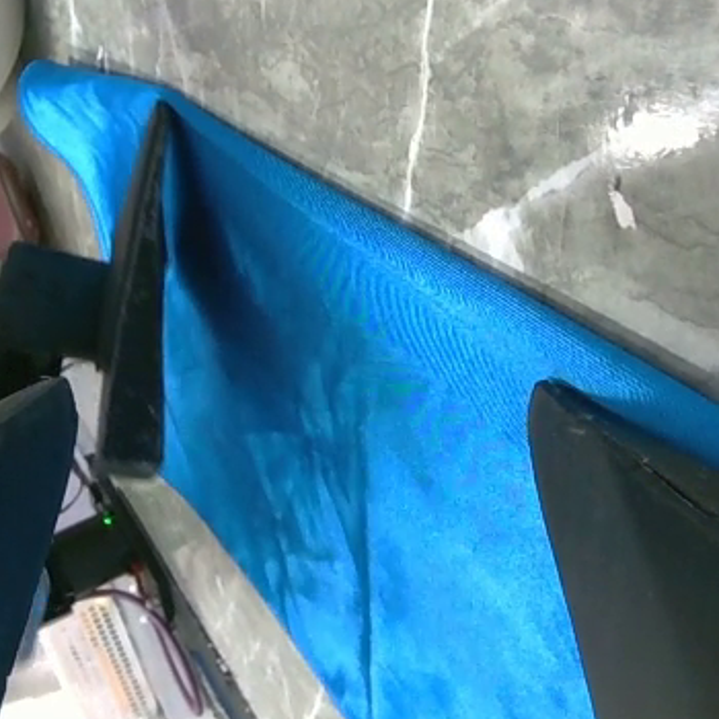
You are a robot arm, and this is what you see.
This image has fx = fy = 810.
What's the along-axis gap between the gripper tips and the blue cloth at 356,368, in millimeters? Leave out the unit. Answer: 43
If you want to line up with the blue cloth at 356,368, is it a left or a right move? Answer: right
